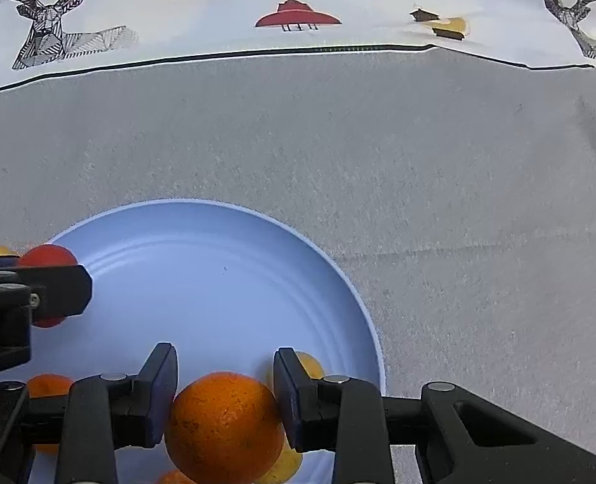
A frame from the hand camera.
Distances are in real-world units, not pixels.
Measure pixel (x=115, y=124) to pixel (x=19, y=354), straight line. Reply in plain English. Just about 0.271 m.
Can you tell how far pixel (x=461, y=55) is from the camera? Reply in plain English. Estimated at 0.405 m.
For this image, determine the depth of pixel (x=164, y=288). Reply in plain English. Depth: 0.251 m.
Estimate how far from the lens pixel (x=19, y=354) is. Reply in plain English. Pixel (x=19, y=354) sits about 0.098 m away.
